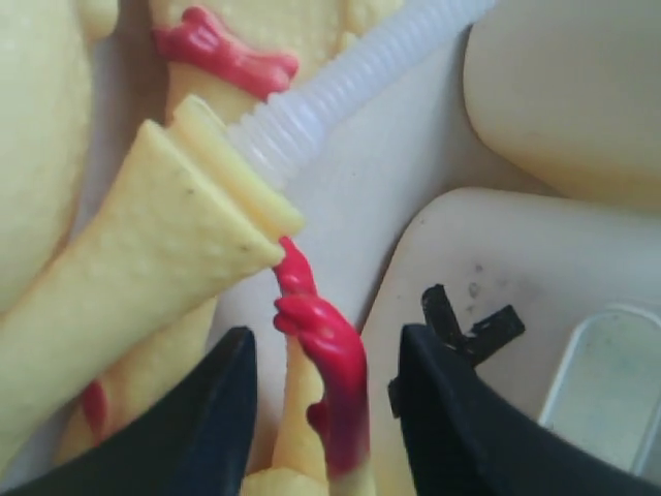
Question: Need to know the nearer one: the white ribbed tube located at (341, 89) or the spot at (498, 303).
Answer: The white ribbed tube located at (341, 89).

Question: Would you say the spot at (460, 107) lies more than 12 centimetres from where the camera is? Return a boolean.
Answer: True

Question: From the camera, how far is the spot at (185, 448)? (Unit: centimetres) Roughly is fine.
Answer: Around 7 centimetres.

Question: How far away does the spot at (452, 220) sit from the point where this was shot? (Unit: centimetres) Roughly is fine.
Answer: Around 22 centimetres.

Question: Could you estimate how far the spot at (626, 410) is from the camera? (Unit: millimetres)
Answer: Around 147 millimetres.

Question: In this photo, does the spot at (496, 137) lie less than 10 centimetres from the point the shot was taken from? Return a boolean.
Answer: False

